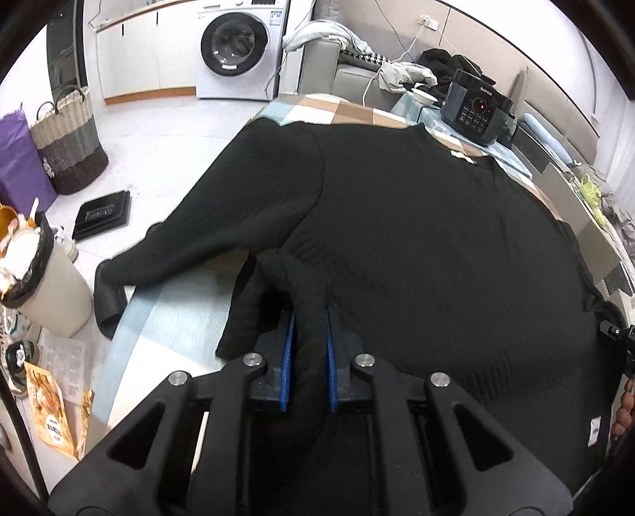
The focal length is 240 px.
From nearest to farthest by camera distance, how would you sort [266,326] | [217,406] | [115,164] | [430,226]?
[217,406], [266,326], [430,226], [115,164]

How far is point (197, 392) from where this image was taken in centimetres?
6.4

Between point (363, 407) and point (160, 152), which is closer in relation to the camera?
point (363, 407)

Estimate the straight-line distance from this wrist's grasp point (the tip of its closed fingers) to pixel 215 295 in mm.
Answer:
89

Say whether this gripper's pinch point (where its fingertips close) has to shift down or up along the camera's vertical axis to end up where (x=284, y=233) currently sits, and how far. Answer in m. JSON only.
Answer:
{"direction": "up", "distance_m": 0.052}

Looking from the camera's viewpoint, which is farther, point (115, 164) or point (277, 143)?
point (115, 164)

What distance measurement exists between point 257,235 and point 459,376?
186mm

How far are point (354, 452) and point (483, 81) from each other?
1.118 m

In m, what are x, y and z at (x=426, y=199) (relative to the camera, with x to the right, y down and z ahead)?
(0.137, -0.065, 0.262)

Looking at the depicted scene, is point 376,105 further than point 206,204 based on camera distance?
Yes

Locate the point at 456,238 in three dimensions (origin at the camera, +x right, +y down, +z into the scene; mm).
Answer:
(159, -19, 233)

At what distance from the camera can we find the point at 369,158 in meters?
0.291

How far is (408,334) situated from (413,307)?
2.5 centimetres

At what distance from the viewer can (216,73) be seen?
1.276 m

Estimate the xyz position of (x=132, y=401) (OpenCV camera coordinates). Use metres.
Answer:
(-0.125, 0.103, 0.119)

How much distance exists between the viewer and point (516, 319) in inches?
7.10

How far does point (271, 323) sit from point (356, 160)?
0.228m

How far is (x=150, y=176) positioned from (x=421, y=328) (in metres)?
1.323

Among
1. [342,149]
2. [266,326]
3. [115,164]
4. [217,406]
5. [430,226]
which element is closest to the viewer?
[217,406]

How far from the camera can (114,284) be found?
0.155 metres

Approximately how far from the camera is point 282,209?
21.1 centimetres

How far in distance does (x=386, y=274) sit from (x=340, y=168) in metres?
0.136

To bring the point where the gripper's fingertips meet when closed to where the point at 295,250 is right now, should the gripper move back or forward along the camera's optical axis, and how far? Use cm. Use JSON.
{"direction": "forward", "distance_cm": 5.8}

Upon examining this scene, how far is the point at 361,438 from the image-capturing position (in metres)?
0.116

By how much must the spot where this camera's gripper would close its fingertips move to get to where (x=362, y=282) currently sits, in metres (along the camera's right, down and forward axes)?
(0.040, -0.014, 0.052)

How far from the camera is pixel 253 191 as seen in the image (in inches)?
8.71

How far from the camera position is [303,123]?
32.4 cm
